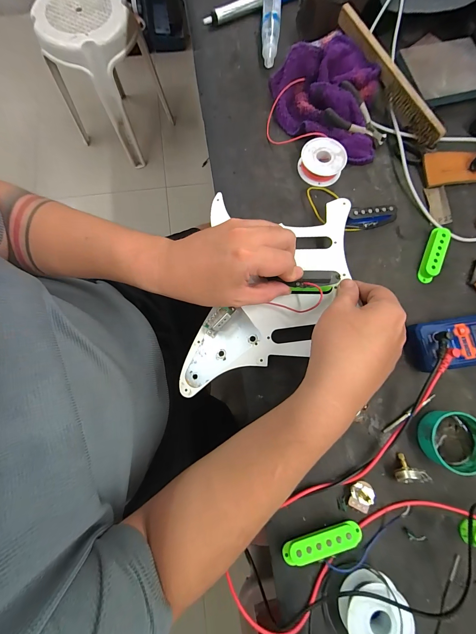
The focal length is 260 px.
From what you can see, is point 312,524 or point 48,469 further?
point 312,524

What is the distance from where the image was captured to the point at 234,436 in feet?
0.910

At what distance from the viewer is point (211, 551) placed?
22.8 cm

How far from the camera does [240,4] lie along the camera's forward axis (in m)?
0.432

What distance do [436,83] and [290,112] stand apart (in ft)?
0.724

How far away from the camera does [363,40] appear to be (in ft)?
1.247

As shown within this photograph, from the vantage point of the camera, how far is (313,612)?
26.6cm

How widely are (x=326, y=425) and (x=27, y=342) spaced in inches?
10.47

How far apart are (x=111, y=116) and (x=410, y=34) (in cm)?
108.5

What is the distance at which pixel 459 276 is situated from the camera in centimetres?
34.1

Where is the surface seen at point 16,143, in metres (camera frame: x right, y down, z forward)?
(-1.154, -0.905, 1.352)

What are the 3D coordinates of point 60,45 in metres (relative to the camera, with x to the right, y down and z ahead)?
(-0.577, -0.882, 0.842)

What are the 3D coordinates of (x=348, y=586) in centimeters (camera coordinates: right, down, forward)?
(10.7, 26.3, 25.3)

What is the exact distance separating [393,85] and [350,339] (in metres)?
0.397

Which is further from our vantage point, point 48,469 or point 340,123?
point 340,123

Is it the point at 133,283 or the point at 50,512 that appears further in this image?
the point at 133,283

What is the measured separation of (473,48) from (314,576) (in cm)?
75.3

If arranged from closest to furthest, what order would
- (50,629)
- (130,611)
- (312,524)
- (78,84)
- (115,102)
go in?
(50,629) < (130,611) < (312,524) < (115,102) < (78,84)

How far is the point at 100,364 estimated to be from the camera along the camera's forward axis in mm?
305

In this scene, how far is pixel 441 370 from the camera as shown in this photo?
0.272 meters

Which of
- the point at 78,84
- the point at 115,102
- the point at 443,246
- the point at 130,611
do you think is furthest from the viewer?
the point at 78,84

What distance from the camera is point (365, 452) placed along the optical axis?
29.3 cm

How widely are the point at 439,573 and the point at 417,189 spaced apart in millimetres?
463
